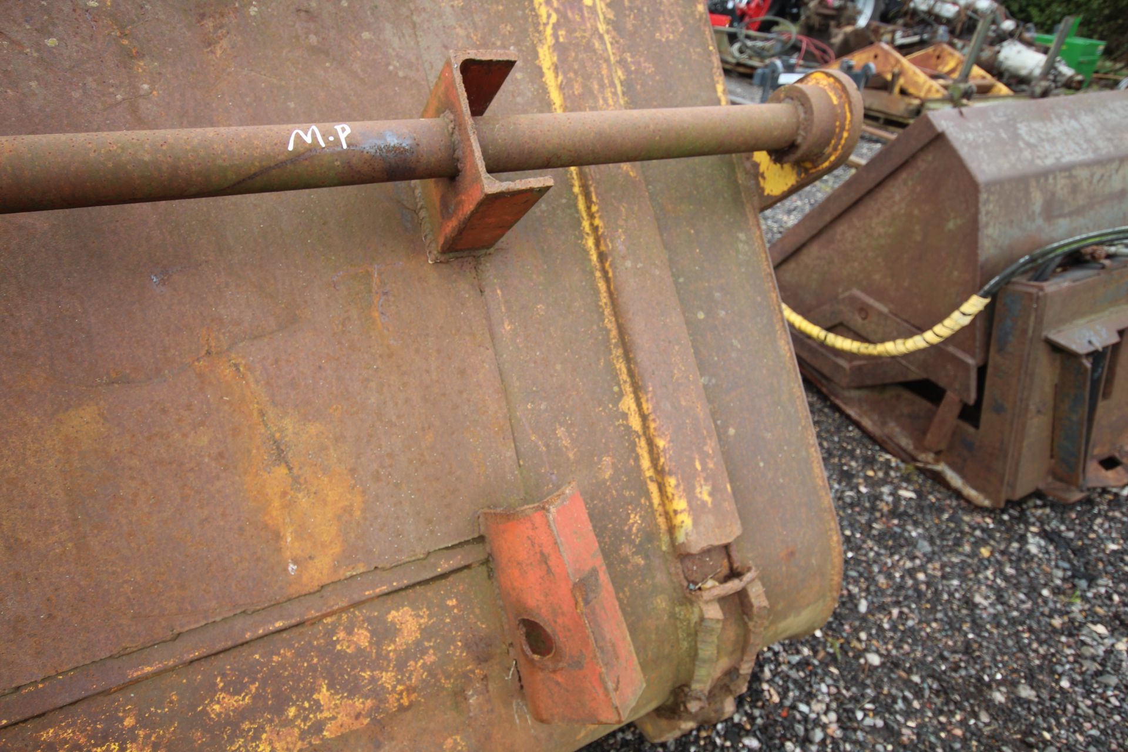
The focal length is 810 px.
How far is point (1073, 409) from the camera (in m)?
1.54
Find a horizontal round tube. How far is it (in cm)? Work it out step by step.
Position in the image: (631, 136)
Edges: (482, 144), (798, 124)
Size in pixels = sqrt((798 - 482)^2 + (144 - 124)^2) = 317 px
Physical size ≈ 34.3 cm
Depth = focal length * physical size / size in pixels = 810 * 34.3 / 317 = 87.6 cm
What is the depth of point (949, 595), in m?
1.57
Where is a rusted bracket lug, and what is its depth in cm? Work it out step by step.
Position in the image: (562, 612)
Edges: (528, 506), (598, 723)
Size in pixels = sqrt((598 - 528)^2 + (723 - 506)^2) = 228 px
Physical size ≈ 22.8 cm
Depth = focal length * physical size / size in pixels = 810 * 22.8 / 228 = 81.0 cm
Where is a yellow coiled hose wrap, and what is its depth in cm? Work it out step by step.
Position in the image: (891, 344)
Edges: (789, 324), (986, 306)
Size in pixels = sqrt((986 - 789)^2 + (324 - 306)^2) = 198 px
Physical size ≈ 38.8 cm
Depth = focal length * physical size / size in pixels = 810 * 38.8 / 198 = 158.7 cm
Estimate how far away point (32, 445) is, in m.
0.75
